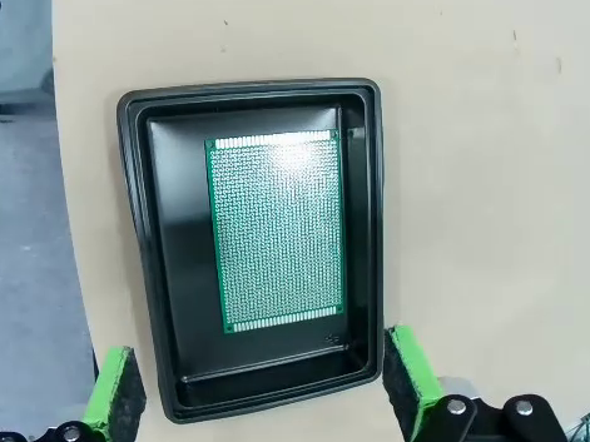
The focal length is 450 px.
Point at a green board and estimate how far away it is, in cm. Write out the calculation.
Location: (277, 229)
Endpoints: (271, 136), (290, 323)
Size in pixels = √((290 - 271)² + (323 - 136)²) = 188 px
True size ≈ 11.8 cm
Distance = focal length · true size / size in pixels = 450 · 11.8 / 188 = 28.2 cm
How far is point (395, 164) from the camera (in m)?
0.28
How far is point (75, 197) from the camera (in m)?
0.24
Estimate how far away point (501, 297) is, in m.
0.34
